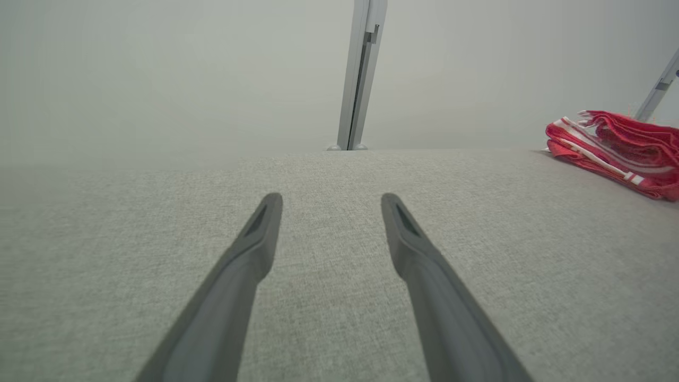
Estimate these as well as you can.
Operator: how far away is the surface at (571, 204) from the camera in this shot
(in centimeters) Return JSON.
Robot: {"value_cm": 25.2}
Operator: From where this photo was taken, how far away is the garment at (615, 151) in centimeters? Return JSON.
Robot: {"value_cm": 33.3}
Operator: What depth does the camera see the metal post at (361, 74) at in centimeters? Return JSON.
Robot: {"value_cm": 57.1}
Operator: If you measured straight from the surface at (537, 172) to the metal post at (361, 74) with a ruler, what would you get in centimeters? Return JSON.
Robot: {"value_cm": 39.3}
